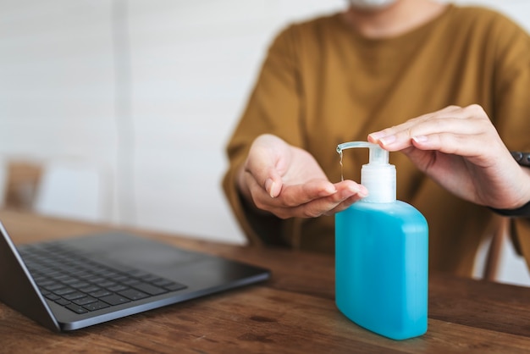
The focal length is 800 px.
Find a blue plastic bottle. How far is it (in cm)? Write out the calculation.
Pixel: (381, 255)
Edges: (369, 143), (391, 338)
Span in the image = √((391 - 369)² + (338 - 143)²) = 196 px
Real span ≈ 17.4 cm
Distance from the camera = focal length × real span / span in the image = 800 × 17.4 / 196 = 71.0 cm
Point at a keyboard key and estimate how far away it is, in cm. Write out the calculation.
Pixel: (149, 289)
Edges: (132, 285), (167, 291)
Span in the image = √((167 - 132)² + (291 - 285)²) = 36 px
Real span ≈ 3.6 cm
Distance from the camera = focal length × real span / span in the image = 800 × 3.6 / 36 = 80.0 cm
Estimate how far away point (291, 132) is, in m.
1.222
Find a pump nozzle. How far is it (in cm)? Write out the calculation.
Pixel: (375, 172)
Edges: (359, 141), (390, 201)
Span in the image = √((390 - 359)² + (201 - 141)²) = 68 px
Real span ≈ 6.1 cm
Distance from the camera = focal length × real span / span in the image = 800 × 6.1 / 68 = 71.8 cm
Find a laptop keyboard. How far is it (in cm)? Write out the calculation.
Pixel: (88, 279)
Edges: (25, 264), (184, 288)
Span in the image = √((184 - 25)² + (288 - 264)²) = 161 px
Real span ≈ 17.0 cm
Distance from the camera = focal length × real span / span in the image = 800 × 17.0 / 161 = 84.5 cm
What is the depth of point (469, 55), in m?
1.119
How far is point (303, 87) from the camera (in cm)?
126.0
